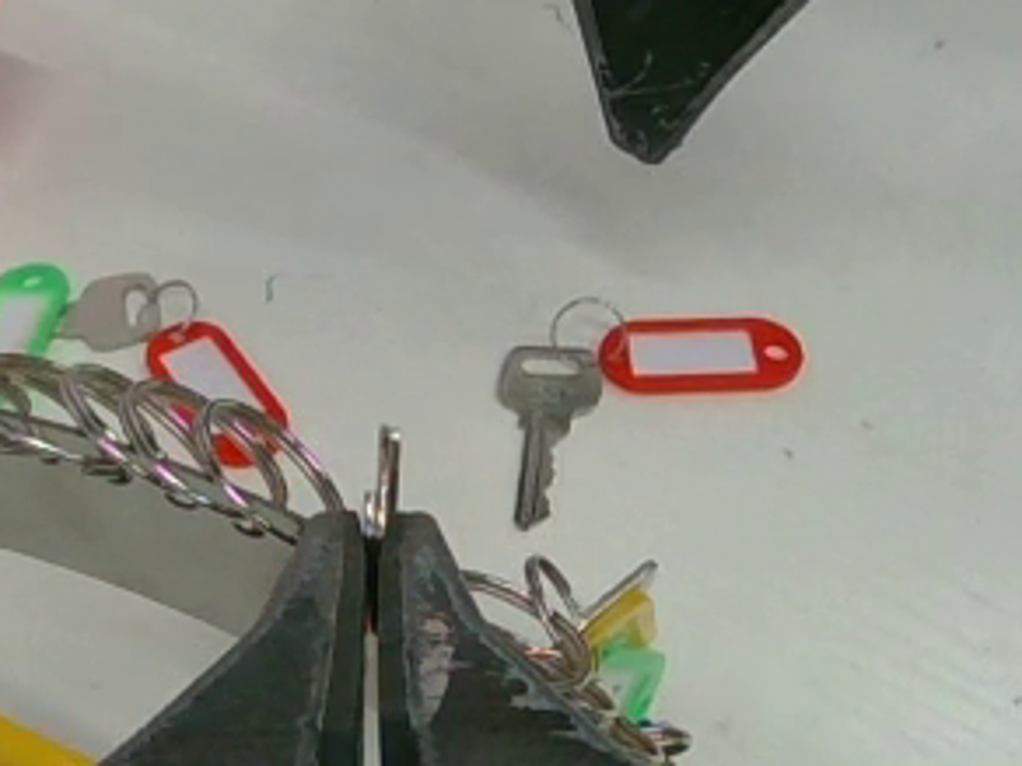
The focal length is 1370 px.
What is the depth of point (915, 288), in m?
0.339
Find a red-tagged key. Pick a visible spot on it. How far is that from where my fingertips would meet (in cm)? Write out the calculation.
Where the fingertips would meet: at (373, 541), depth ≈ 14.9 cm
Red-tagged key: at (659, 358), depth ≈ 33.1 cm
Ahead = object depth − fingertip depth = 33.1 − 14.9 = 18.2 cm
Right of the fingertips ≈ 6.6 cm
Down from the fingertips ≈ -2.1 cm
Total distance = √(ahead² + right² + down²) = √(18.2² + 6.6² + (-2.1)²) = 19.5 cm
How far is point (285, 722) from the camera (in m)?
0.089
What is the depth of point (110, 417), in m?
0.163
